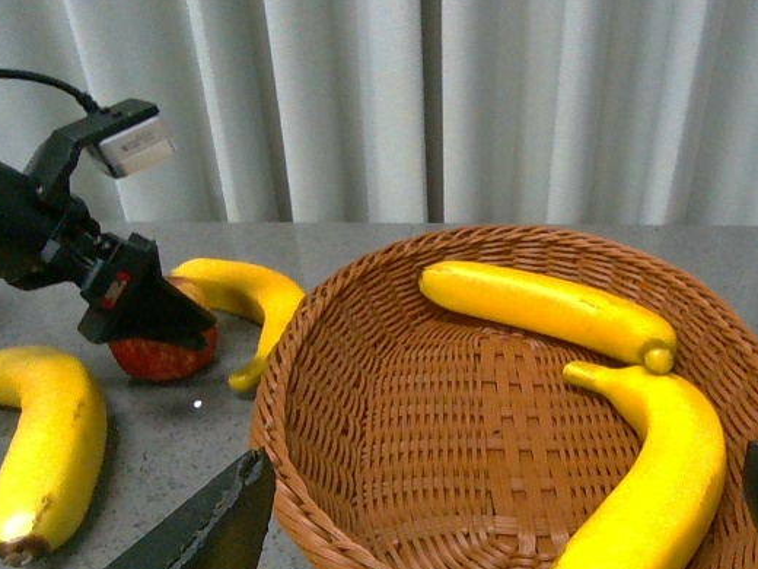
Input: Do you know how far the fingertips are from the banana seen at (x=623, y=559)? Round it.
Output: 6 inches
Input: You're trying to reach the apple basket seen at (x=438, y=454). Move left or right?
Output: left
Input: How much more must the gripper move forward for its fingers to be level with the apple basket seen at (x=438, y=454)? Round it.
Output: 6 inches
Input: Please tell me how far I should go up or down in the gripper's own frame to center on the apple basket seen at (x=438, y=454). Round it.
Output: down 6 inches
